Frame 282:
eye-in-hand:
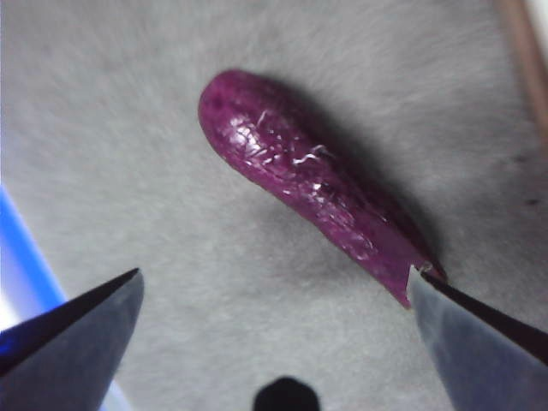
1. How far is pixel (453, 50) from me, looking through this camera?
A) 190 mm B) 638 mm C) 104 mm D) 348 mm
A)
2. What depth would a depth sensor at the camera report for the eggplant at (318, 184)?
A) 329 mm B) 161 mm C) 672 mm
B)
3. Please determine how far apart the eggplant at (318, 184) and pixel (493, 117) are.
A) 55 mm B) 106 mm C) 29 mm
B)
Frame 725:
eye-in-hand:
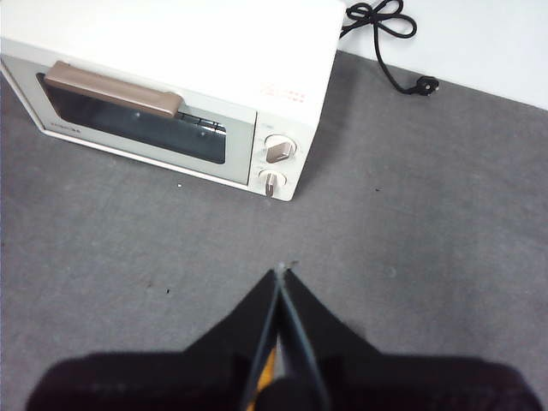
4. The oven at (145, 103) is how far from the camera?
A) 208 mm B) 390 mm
B)
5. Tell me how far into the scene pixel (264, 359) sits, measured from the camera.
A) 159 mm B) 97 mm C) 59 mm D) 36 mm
B)
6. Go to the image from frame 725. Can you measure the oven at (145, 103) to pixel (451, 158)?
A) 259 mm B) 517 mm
B)
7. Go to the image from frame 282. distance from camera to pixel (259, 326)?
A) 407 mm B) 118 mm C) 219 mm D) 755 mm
C)
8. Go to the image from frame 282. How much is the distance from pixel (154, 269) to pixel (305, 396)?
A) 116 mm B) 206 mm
A)
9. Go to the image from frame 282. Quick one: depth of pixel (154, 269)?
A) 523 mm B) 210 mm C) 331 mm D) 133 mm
B)
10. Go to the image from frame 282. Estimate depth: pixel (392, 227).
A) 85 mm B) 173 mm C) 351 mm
B)
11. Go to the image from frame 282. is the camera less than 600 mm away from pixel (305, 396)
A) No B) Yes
B)
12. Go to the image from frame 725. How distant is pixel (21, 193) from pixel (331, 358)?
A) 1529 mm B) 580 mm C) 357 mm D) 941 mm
B)
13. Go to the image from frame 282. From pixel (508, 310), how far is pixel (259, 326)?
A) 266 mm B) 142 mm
B)
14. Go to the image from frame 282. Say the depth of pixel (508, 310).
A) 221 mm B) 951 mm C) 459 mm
A)
